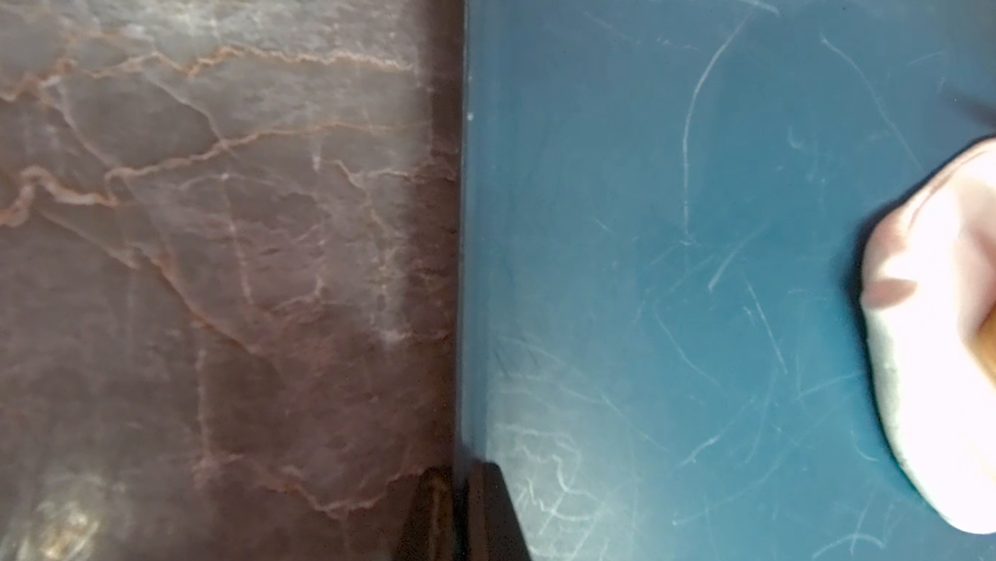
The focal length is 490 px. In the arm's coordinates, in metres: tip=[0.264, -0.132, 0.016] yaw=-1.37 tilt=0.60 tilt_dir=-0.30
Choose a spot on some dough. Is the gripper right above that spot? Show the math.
Dough: at (950, 321)
Spot straight below the gripper: (450, 471)
Gap right in the picture ≈ 0.124 m
Gap up in the picture ≈ 0.026 m
Picture right, in the arm's axes = (cos(yaw), sin(yaw)) = (cos(-1.37), sin(-1.37)) = (0.199, -0.980)
Picture up, in the arm's axes = (-sin(yaw), cos(yaw)) = (0.980, 0.199)
Move = gap right · picture right + gap up · picture up = 0.124 · (0.199, -0.980) + 0.026 · (0.980, 0.199) = (0.050, -0.116) m
Goal = tip + move = (0.264, -0.132) + (0.050, -0.116) = (0.314, -0.248) m
Distance to move = √(0.050² + (-0.116)²) = 0.126 m
Lined up (within 0.02 m)? 0.126 ≥ 0.02, so no
